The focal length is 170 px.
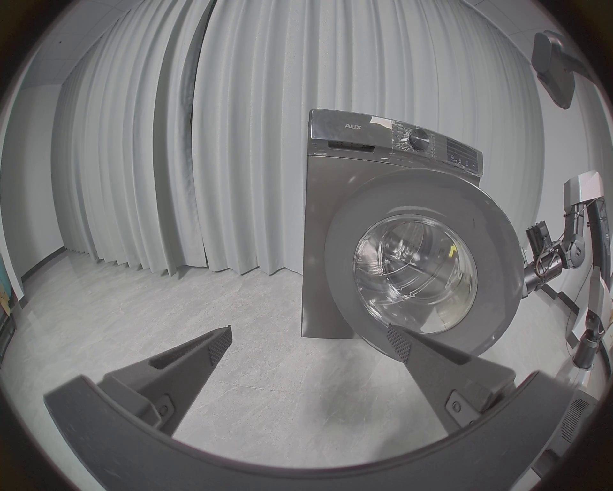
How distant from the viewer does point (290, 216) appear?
39.23 inches

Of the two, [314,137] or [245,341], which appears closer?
[314,137]

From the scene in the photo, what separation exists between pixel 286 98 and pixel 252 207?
26.60 inches

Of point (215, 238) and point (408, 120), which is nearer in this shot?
point (408, 120)

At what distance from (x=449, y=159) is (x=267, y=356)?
0.944 m

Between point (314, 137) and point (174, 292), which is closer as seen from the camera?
point (314, 137)

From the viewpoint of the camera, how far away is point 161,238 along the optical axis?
32.32 inches

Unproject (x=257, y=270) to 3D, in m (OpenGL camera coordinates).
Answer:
(-0.356, -0.185, -1.186)

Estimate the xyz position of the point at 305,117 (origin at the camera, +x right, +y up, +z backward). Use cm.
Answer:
(-0.4, 66.6, -73.7)

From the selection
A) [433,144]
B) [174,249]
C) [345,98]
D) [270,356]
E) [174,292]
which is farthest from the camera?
[174,249]

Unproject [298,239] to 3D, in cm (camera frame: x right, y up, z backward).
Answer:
(-4.6, 3.3, -102.9)

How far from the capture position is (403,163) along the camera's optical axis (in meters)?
0.381

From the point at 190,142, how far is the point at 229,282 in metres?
0.918

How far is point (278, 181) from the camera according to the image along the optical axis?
3.080 feet

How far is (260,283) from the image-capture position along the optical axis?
1.050 m

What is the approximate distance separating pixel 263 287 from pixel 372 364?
28.81 inches

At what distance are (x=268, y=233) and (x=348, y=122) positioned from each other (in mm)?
782

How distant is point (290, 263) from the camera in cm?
112.9

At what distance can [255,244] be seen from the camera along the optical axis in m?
1.107

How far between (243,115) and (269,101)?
0.172 m

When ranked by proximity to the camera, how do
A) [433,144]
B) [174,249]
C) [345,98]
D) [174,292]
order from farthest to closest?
[174,249] → [174,292] → [345,98] → [433,144]

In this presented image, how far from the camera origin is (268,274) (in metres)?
1.138

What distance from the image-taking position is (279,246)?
1.098 m
